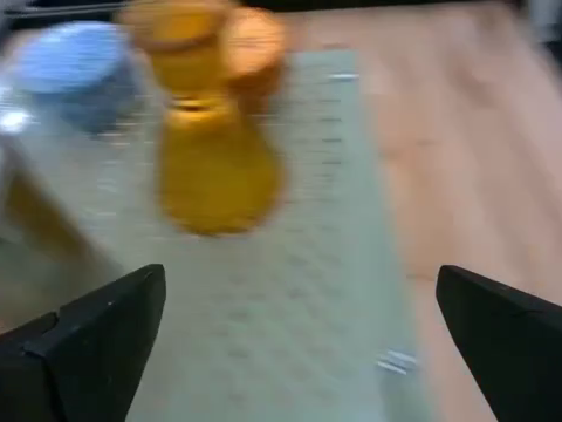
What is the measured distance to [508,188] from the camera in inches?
15.23

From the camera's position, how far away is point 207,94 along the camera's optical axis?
0.140m

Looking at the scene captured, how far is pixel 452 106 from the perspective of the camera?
1.479 feet

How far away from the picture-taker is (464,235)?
14.18 inches

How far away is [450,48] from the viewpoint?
1.685ft

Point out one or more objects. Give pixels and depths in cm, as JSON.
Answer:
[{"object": "amber holder", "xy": [207, 152], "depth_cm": 16.1}]

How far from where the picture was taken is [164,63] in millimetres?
124

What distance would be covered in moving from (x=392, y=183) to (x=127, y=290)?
0.345m

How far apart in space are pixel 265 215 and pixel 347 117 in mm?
78

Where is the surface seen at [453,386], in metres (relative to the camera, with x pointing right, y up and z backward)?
(0.135, -0.137, -0.298)

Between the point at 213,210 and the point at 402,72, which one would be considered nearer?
the point at 213,210

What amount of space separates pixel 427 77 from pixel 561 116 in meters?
0.153

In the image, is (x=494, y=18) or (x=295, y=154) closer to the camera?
(x=295, y=154)

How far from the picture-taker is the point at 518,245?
354mm

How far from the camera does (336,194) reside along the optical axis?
20.4cm

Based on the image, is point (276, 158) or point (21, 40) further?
point (21, 40)

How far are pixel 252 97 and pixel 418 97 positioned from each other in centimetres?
32.6

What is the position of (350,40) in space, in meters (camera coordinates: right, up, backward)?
(0.096, 0.236, -0.530)
